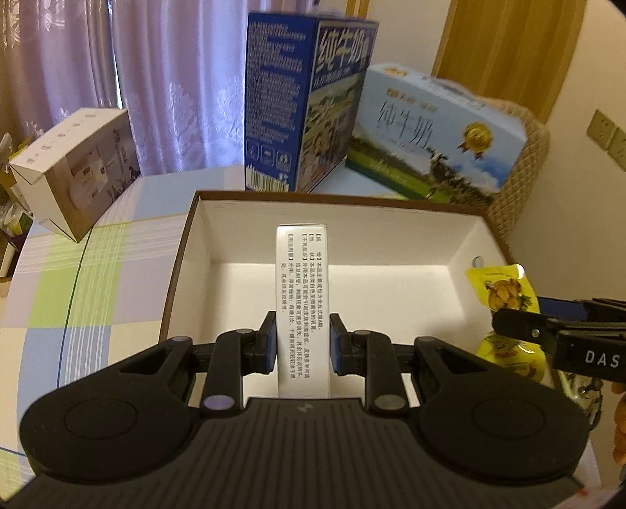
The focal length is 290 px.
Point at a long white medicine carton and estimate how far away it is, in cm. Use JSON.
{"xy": [301, 282], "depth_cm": 13.1}
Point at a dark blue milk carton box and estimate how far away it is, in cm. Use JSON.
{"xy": [305, 106], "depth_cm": 31.5}
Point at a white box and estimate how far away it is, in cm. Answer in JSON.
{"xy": [74, 172], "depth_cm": 30.0}
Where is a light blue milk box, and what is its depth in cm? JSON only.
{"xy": [434, 133], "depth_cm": 40.0}
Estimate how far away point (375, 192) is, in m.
0.506
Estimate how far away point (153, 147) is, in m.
1.205
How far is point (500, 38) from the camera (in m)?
0.391
